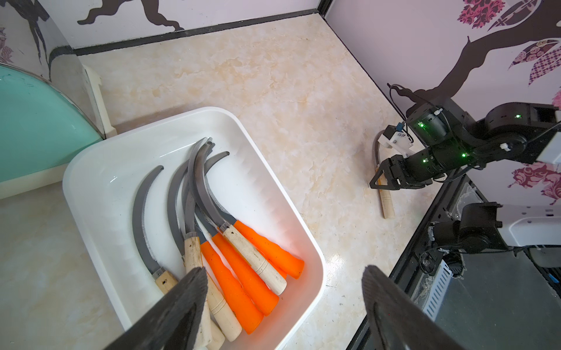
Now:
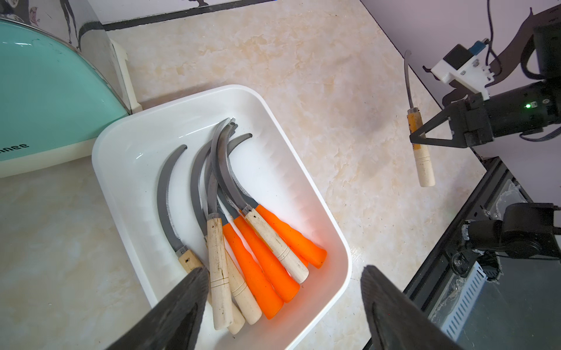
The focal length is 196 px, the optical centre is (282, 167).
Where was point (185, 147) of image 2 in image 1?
[161, 168]
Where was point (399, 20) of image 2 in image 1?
[364, 43]
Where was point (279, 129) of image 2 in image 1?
[254, 148]
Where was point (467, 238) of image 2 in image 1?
[433, 239]
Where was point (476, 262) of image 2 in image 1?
[442, 261]
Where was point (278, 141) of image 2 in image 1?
[253, 159]
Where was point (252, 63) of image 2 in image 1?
[227, 84]
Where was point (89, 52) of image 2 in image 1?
[60, 79]
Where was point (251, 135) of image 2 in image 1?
[228, 153]
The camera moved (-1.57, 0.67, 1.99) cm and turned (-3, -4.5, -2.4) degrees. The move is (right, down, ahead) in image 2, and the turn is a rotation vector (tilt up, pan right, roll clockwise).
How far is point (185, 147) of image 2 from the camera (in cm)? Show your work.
In image 1: (161, 168)
Lens distortion: small
Corrected for the turn = (161, 168) rotated by (3, 4.5, 2.4) degrees = (181, 153)
Disparity in y = 153 − 147 = 6 px, too small to triangulate
Depth ≈ 33.6 cm
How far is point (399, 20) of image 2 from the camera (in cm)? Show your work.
In image 1: (364, 43)
Lens distortion: small, but non-square pixels can throw off triangulation
Depth ≈ 65.1 cm
